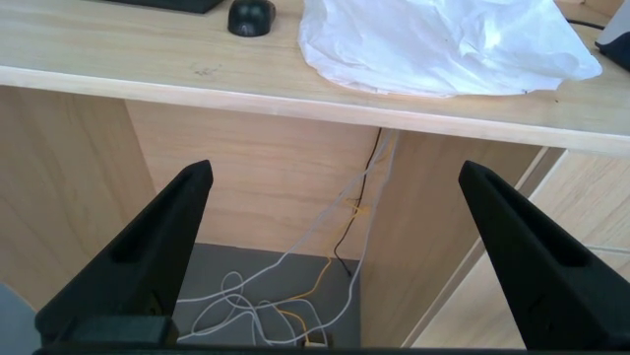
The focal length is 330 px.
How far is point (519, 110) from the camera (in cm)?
28.2
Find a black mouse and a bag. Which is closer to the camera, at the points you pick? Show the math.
Black mouse: at (248, 24), depth: about 36.9 cm
Bag: at (416, 47), depth: about 27.8 cm
Depths: 27.8 < 36.9
Closer: bag
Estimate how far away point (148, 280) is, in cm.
7.9
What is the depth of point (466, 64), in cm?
26.9
